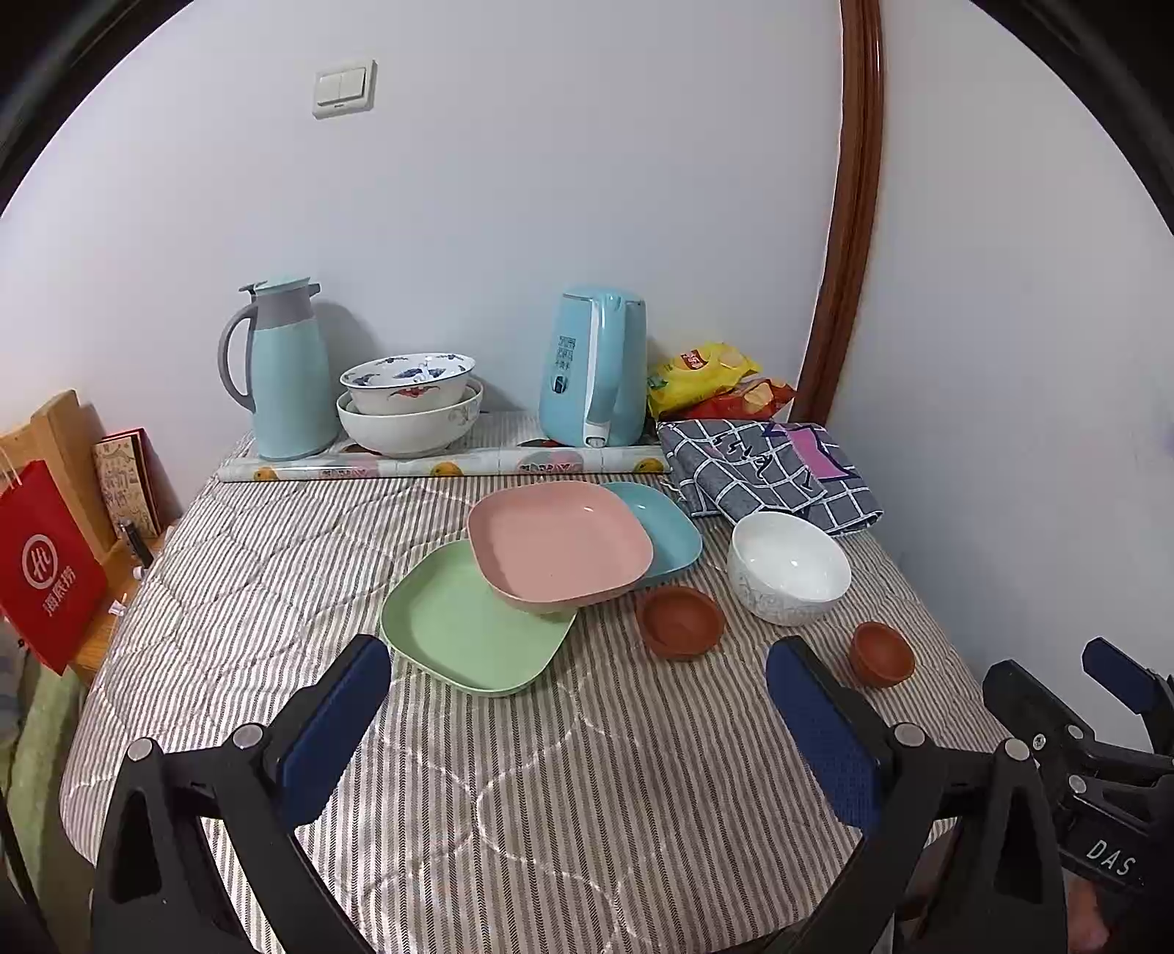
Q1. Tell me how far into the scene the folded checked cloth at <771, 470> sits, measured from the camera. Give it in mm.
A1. 528 mm.

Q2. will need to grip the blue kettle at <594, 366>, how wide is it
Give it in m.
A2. 0.130 m.

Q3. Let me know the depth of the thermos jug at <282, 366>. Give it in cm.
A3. 45.5 cm.

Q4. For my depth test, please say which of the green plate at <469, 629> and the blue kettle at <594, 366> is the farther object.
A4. The blue kettle.

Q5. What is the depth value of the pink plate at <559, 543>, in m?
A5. 0.391 m.

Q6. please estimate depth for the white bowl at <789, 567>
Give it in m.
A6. 0.411 m.

